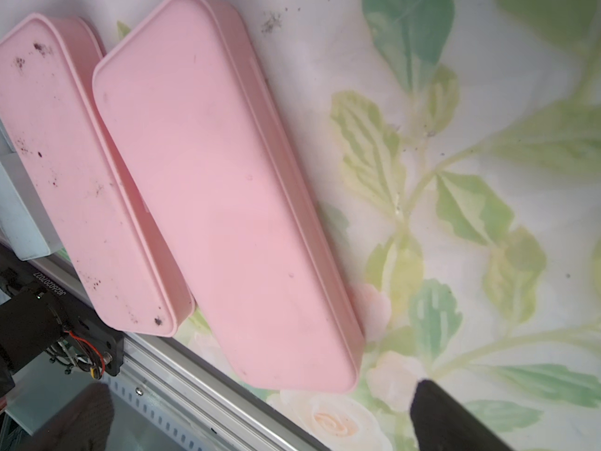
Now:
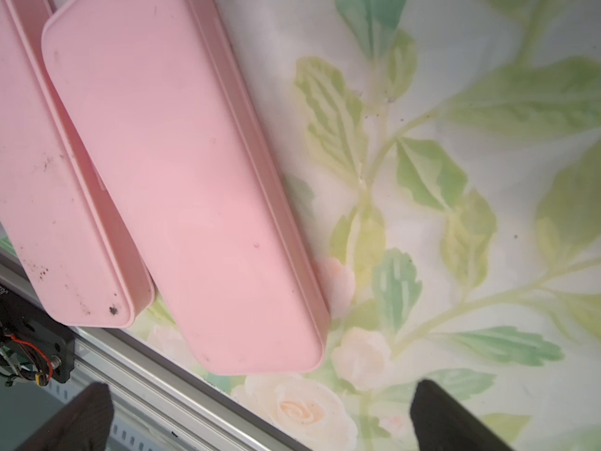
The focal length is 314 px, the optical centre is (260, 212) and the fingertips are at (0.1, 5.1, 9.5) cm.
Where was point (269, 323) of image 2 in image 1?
[303, 346]
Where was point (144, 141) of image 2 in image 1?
[185, 175]
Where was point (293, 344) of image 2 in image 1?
[326, 368]
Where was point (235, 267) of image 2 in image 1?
[270, 292]
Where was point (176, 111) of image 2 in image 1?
[215, 149]
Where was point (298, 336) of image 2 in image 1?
[332, 360]
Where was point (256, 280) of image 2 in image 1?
[291, 306]
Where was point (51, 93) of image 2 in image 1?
[101, 129]
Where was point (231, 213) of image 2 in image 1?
[266, 244]
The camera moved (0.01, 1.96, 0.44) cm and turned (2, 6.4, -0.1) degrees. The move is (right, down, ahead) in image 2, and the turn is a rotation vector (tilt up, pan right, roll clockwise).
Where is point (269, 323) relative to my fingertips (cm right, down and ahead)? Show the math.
Match in image 1: (303, 346)
Lens distortion: small
With the camera's turn undone = (303, 346) rotated by (-2, -6.4, 0.1) degrees = (268, 358)
Parallax in y = 358 - 323 = 35 px
Pixels from centre = 358 - 212 = 146 px
Depth = (focal length * move down - pixels from centre * move ahead) / parallax = (314 * 1.96 - 146 * 0.44) / 35 = (615.44 - 64.24) / 35 = 551.2 / 35 = 15.7 cm
Right of the camera: about 0.5 cm
Down from the camera: about 5.1 cm
From the fingertips = (right, down, depth) - fingertips = (0.5, 5.1, 15.7) - (0.1, 5.1, 9.5) = (0.4, 0.0, 6.2) cm
Between the fingers? no
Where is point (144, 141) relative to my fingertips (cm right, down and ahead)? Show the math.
Match in image 1: (185, 175)
Lens distortion: small
With the camera's turn undone = (185, 175) rotated by (-2, -6.4, 0.1) degrees = (147, 185)
Parallax in y = 185 - 141 = 44 px
Pixels from centre = 185 - 212 = -27 px
Depth = (focal length * move down - pixels from centre * move ahead) / parallax = (314 * 1.96 - (-27) * 0.44) / 44 = (615.44 - (-11.88)) / 44 = 627.32 / 44 = 14.3 cm
Right of the camera: about -5.2 cm
Down from the camera: about -3.0 cm
From the fingertips = (right, down, depth) - fingertips = (-5.2, -3.0, 14.3) - (0.1, 5.1, 9.5) = (-5.3, -8.1, 4.8) cm
Between the fingers? no
